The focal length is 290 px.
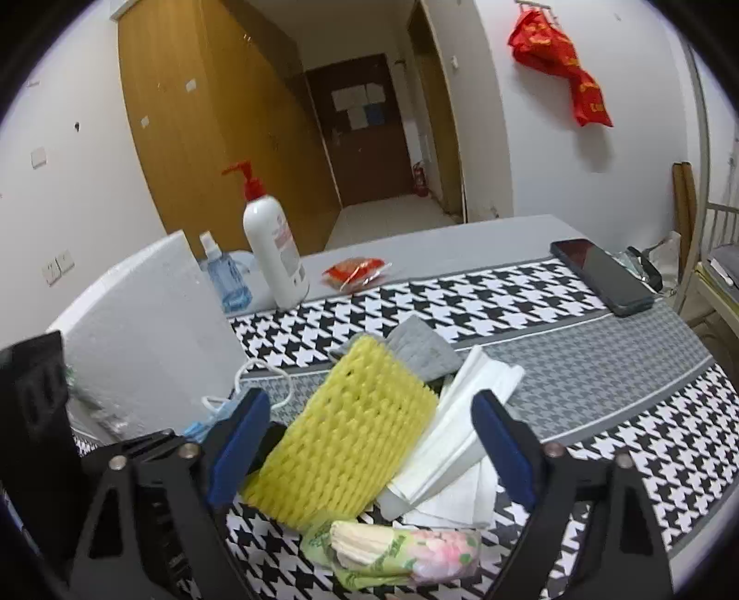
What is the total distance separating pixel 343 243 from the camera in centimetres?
259.1

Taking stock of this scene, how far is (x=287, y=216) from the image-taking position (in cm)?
180.5

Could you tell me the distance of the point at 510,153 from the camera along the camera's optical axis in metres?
0.973

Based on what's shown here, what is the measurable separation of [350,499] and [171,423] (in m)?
0.157

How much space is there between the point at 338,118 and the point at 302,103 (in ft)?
2.279

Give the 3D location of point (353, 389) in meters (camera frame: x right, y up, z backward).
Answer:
(-0.008, -0.037, -0.134)

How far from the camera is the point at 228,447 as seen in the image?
0.073m

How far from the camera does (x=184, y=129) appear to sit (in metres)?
0.968

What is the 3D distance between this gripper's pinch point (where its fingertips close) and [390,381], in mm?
17

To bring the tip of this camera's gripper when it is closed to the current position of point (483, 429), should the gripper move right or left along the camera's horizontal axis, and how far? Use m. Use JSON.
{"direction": "right", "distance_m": 0.041}

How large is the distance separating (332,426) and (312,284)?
0.996ft

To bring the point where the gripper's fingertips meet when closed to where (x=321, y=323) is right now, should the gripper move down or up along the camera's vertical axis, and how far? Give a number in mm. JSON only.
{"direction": "up", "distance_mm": 25}

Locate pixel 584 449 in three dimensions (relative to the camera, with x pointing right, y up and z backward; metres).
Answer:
(0.145, -0.092, -0.134)

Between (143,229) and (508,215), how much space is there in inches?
75.31

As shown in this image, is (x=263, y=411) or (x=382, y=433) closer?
(x=263, y=411)

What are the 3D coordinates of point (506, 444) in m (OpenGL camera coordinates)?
(0.043, -0.041, -0.075)

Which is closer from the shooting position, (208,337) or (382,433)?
(382,433)

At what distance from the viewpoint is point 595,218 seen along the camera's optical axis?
1.082m

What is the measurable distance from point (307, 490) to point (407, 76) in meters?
3.695

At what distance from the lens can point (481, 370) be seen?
0.626 ft

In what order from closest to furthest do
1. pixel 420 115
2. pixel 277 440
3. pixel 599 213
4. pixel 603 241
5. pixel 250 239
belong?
pixel 277 440
pixel 250 239
pixel 599 213
pixel 603 241
pixel 420 115

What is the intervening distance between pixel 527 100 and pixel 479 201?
0.816m

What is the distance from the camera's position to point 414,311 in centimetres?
30.1

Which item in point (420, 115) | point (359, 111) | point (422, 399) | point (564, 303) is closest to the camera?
point (422, 399)

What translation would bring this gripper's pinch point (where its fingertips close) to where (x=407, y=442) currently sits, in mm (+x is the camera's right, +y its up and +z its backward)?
(20, -37, -21)

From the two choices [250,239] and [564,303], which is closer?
[564,303]

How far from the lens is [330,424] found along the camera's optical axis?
129 millimetres
